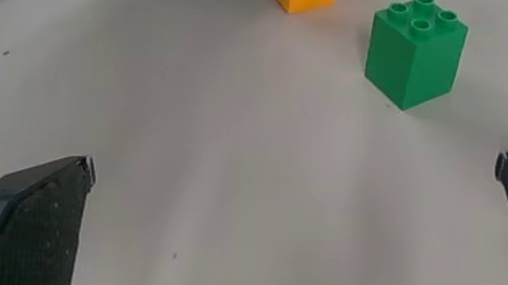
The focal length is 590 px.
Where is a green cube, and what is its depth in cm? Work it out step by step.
Position in the image: (417, 42)
Edges: (370, 41), (457, 63)
Apparent span = √((457 - 370)² + (63 - 41)²) = 90 px
Physical span ≈ 4.2 cm
Depth = focal length · physical span / apparent span = 590 · 4.2 / 90 = 27.5 cm
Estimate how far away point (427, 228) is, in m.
0.227
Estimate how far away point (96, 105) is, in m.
0.277
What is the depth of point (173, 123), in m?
0.269
